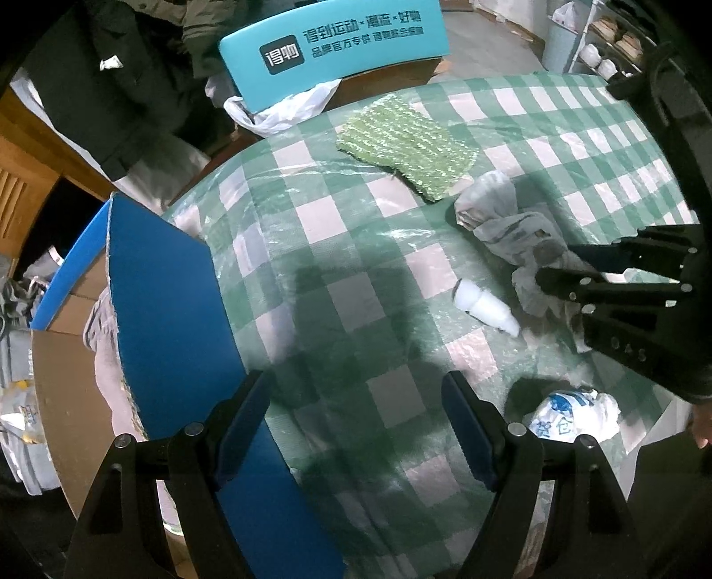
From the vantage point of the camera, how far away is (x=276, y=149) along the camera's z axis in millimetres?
211

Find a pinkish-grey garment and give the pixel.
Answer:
(104,338)

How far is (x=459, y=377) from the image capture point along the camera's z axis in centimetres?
10.1

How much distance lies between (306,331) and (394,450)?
100 millimetres

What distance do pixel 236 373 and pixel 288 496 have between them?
0.096m

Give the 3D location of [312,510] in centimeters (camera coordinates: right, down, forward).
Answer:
(-3.2, 15.6, 15.8)

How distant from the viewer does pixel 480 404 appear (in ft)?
0.273

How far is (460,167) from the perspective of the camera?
195 millimetres

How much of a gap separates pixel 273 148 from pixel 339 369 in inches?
7.72

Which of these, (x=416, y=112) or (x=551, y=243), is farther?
(x=416, y=112)

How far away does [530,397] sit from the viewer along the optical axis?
163 millimetres

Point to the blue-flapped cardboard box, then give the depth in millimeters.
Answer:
[160, 303], 127 millimeters

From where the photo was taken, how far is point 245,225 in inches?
8.00

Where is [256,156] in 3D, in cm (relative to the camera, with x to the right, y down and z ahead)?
(-8.9, -12.9, 21.1)

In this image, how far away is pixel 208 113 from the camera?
52.1cm

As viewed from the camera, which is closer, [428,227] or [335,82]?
[428,227]

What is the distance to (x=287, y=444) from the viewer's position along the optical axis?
171 millimetres

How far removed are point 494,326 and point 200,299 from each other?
8.27 inches

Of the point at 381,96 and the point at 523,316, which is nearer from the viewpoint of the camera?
the point at 523,316
